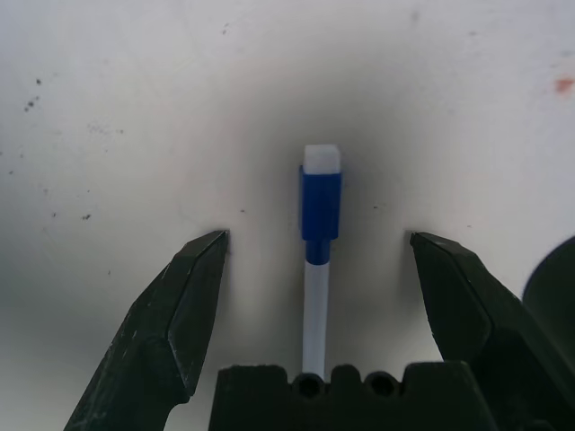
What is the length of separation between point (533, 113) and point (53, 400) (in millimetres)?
221

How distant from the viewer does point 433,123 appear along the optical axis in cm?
11.6

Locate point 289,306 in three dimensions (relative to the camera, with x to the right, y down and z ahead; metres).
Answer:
(0.002, 0.038, 0.143)

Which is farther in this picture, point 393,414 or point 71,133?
point 71,133

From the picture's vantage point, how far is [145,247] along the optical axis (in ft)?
0.416

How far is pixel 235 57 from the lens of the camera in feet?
0.337

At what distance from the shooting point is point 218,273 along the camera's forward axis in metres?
0.116

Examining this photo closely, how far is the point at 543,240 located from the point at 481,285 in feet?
0.244

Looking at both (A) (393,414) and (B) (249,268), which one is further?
(B) (249,268)

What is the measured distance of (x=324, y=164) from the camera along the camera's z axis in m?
0.116

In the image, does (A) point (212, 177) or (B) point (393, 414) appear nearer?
(B) point (393, 414)

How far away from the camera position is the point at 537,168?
0.125 m

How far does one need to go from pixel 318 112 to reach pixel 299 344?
0.319ft

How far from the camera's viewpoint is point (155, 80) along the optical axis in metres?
0.104

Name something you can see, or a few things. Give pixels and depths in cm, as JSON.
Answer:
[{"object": "blue-white pen", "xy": [321, 206], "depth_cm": 11.8}]

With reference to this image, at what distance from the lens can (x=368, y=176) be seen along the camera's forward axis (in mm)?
122

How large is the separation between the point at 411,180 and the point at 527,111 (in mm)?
43

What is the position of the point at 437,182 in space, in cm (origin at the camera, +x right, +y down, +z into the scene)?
(5.4, -1.1, 12.5)
